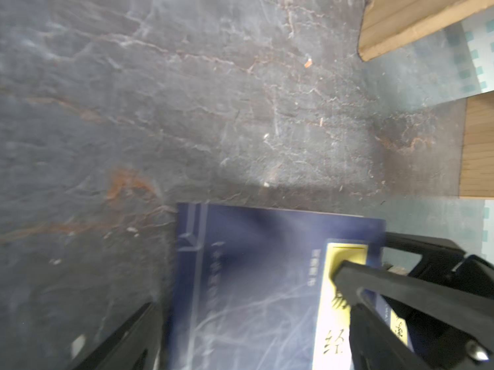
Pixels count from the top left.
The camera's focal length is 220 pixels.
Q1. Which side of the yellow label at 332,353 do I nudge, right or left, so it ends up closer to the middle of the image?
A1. right

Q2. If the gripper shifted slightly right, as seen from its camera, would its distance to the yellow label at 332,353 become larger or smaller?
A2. smaller

